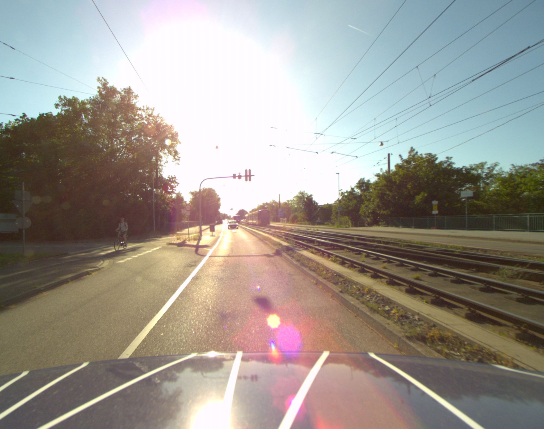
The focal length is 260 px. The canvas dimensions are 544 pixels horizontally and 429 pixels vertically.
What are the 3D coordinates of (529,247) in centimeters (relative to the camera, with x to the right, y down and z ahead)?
(1117, 150, 1285)

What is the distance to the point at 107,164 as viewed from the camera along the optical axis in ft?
84.7

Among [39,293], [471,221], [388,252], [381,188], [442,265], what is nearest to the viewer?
[39,293]

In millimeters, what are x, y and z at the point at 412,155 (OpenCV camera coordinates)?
(18955, -8031, 38554)

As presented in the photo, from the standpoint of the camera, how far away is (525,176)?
33139 millimetres

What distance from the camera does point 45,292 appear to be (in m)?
5.27

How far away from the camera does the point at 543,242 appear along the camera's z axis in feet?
48.1

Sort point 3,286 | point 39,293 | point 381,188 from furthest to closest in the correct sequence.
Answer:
point 381,188 → point 3,286 → point 39,293

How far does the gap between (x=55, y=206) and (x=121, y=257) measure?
24.7 meters

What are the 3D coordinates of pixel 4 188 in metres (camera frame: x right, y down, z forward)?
(-35.99, -3.50, 30.01)

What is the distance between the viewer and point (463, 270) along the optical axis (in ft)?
25.6

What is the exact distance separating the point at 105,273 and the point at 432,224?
34.5 meters

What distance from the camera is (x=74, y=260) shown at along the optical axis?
34.4ft

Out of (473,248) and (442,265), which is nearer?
(442,265)

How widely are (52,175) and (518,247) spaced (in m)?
40.2

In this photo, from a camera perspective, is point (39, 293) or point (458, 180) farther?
point (458, 180)

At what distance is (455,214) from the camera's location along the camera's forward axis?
32907 mm

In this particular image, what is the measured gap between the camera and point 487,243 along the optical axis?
14.6 m

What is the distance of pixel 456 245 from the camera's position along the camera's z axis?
1346 centimetres

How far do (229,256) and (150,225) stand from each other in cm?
2620

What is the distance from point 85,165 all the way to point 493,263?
32040mm

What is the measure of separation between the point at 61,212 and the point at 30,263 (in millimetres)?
20651

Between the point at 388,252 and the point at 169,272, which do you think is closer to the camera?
the point at 169,272
